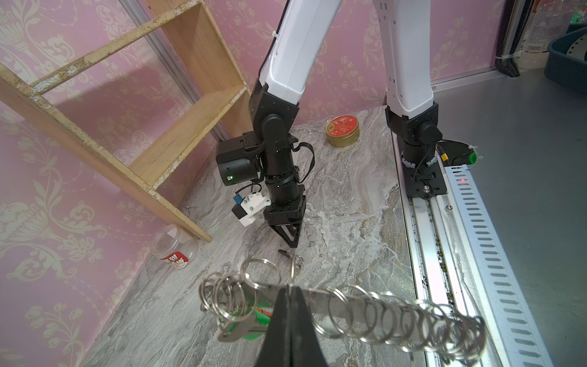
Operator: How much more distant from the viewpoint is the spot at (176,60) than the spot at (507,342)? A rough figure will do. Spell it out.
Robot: fifty centimetres
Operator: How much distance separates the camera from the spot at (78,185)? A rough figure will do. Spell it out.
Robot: fifty-two centimetres
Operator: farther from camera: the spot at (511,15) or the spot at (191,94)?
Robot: the spot at (191,94)
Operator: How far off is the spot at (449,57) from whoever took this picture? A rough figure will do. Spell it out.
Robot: fifty-nine centimetres
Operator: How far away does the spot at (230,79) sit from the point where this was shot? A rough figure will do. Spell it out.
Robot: sixty-three centimetres
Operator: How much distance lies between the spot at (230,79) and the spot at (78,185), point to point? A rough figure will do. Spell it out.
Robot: forty-eight centimetres
